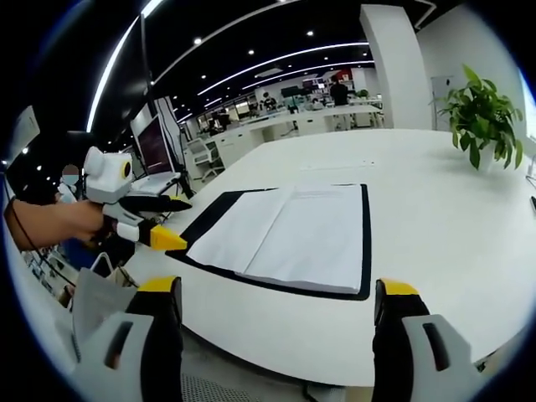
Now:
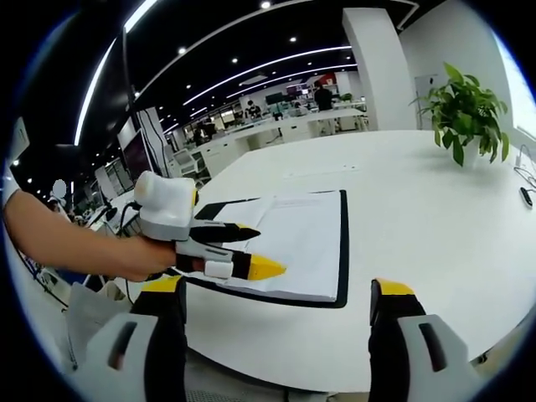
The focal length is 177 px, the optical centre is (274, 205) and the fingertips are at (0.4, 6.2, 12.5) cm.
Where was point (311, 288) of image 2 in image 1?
[335, 280]
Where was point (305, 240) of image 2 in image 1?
[327, 232]
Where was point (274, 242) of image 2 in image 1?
[294, 232]
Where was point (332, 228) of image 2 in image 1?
[353, 221]
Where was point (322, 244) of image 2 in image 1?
[344, 237]
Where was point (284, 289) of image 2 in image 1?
[306, 279]
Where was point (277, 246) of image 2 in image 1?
[298, 237]
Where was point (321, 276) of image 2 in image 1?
[344, 268]
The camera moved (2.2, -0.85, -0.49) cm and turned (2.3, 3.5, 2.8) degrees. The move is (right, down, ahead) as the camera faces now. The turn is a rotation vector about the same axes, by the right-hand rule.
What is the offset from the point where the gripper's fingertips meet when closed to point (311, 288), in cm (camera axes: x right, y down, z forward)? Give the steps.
In image 1: (335, 280)
Lens distortion: too large to triangulate
Depth ≈ 22.7 cm
Right of the camera ≈ 5.3 cm
Down from the camera ≈ 11.8 cm
Offset = (right, down, depth) - fingertips = (5.3, 11.8, 22.7) - (0.4, 6.2, 12.5) = (4.9, 5.6, 10.2) cm
Between the fingers? no
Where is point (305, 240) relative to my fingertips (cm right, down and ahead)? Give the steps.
In image 1: (327, 232)
Lens distortion: too large to triangulate
Depth ≈ 31.7 cm
Right of the camera ≈ 5.6 cm
Down from the camera ≈ 6.5 cm
Offset = (right, down, depth) - fingertips = (5.6, 6.5, 31.7) - (0.4, 6.2, 12.5) = (5.2, 0.3, 19.2) cm
Between the fingers? no
